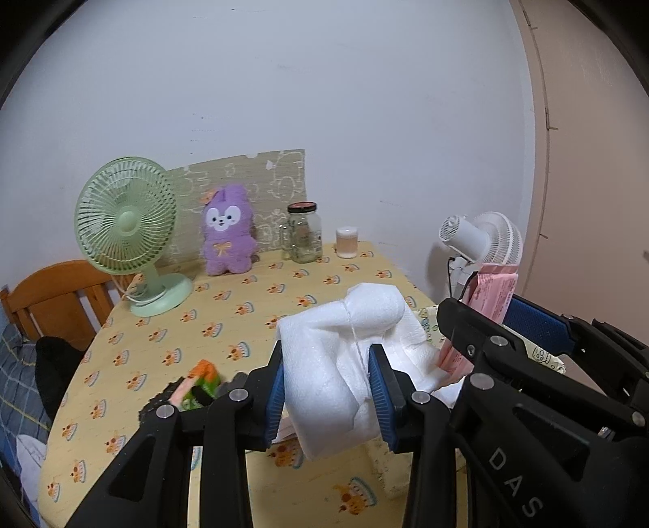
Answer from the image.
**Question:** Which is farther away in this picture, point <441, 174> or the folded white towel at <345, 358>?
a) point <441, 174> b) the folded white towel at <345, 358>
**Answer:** a

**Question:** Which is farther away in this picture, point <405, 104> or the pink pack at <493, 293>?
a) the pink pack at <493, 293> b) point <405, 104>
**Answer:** b

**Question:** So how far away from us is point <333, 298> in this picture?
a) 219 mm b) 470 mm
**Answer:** b

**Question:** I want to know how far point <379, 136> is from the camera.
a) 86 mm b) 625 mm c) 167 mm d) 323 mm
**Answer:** b

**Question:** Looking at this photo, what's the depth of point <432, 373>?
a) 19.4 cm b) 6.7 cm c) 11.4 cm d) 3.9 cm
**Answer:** c

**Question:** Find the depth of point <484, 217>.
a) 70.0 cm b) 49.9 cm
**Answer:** a

